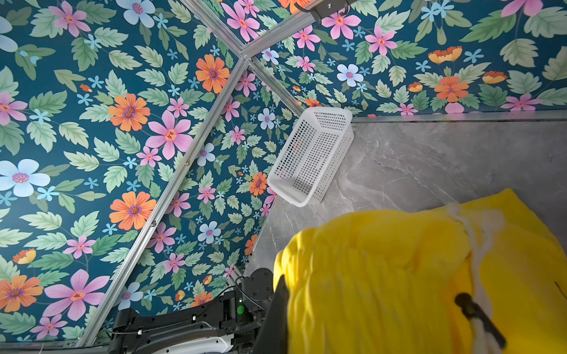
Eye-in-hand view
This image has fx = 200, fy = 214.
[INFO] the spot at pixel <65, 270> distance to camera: 55.6 cm
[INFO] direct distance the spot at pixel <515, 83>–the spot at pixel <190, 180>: 93.4 cm
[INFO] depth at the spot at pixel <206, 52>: 69.4 cm
